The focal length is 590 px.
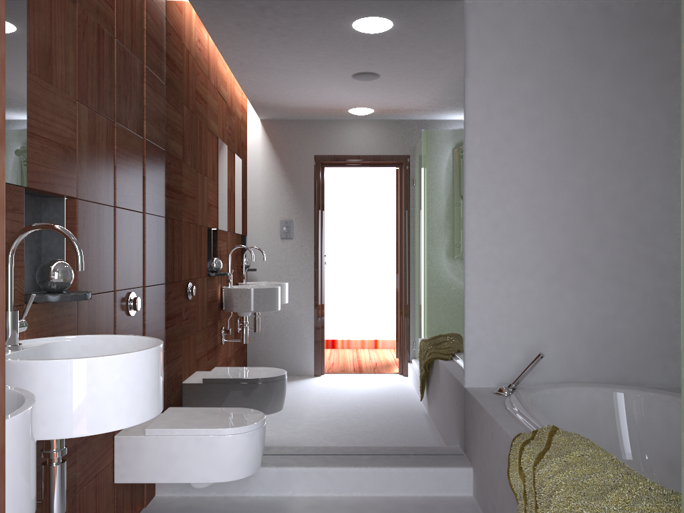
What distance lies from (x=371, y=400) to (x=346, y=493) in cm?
43

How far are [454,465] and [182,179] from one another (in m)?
1.85

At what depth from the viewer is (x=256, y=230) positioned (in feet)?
9.33

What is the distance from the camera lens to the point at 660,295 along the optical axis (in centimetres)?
287

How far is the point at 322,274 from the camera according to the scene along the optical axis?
285 cm

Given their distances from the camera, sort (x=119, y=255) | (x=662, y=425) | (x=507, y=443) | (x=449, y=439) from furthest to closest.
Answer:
(x=449, y=439)
(x=662, y=425)
(x=119, y=255)
(x=507, y=443)

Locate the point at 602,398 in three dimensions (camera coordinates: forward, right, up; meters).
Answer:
(2.70, 1.19, -0.65)

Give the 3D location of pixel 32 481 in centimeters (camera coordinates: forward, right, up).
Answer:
(86, -45, -33)

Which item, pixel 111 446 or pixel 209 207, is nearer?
pixel 111 446

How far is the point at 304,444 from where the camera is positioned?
2845mm

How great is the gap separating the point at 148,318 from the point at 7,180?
46.3 inches

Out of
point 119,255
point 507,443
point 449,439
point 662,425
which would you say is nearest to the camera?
point 507,443

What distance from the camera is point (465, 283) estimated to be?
2868mm

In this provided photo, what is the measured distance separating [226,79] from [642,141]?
203cm

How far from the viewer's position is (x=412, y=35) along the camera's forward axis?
2.85 m

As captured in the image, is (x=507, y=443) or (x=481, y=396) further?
(x=481, y=396)

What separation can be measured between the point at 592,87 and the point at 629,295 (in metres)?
1.02

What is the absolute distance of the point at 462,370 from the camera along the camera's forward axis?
2.85m

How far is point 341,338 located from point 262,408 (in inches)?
20.1

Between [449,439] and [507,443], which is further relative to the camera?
[449,439]

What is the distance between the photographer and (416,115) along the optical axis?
112 inches

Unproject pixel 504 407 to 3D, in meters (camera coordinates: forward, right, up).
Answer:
(2.49, 0.68, -0.63)

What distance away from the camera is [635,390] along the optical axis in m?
2.66
